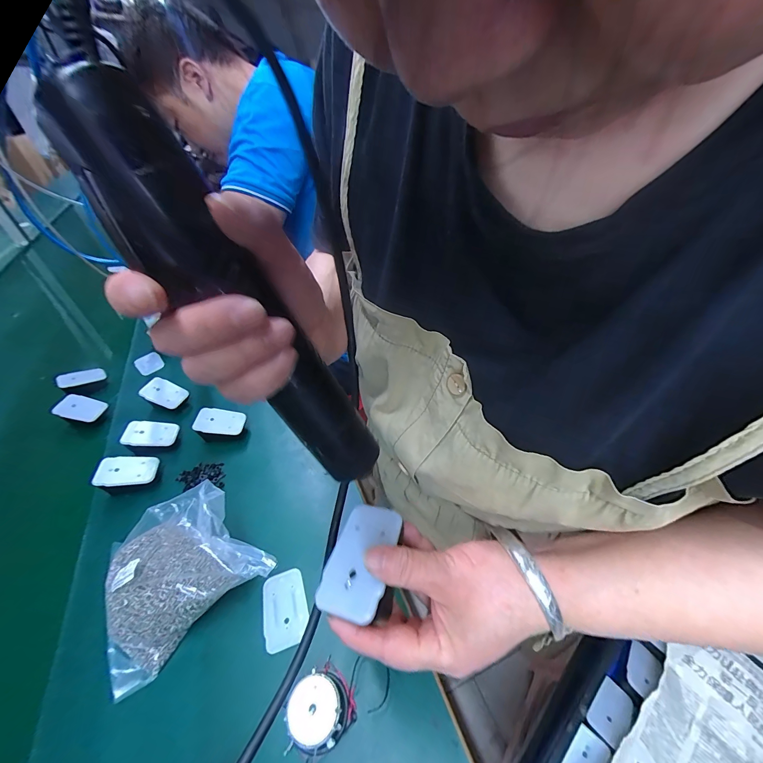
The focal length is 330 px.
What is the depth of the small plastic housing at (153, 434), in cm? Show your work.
Edge pixels: (123, 432), (178, 435)
Physical size ≈ 8.6 cm
Size in pixels = sqrt((178 - 123)^2 + (435 - 432)^2) = 55 px
Distance = focal length * physical size / size in pixels = 330 * 8.6 / 55 = 51.6 cm
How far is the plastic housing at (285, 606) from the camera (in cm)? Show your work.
Edge pixels: (284, 571), (287, 649)
Physical size ≈ 8.4 cm
Size in pixels = sqrt((287 - 284)^2 + (649 - 571)^2) = 78 px
Distance = focal length * physical size / size in pixels = 330 * 8.4 / 78 = 35.5 cm
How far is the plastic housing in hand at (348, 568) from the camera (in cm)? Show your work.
Edge pixels: (378, 506), (341, 619)
Physical size ≈ 8.0 cm
Size in pixels = sqrt((378 - 341)^2 + (619 - 506)^2) = 119 px
Distance = focal length * physical size / size in pixels = 330 * 8.0 / 119 = 22.2 cm
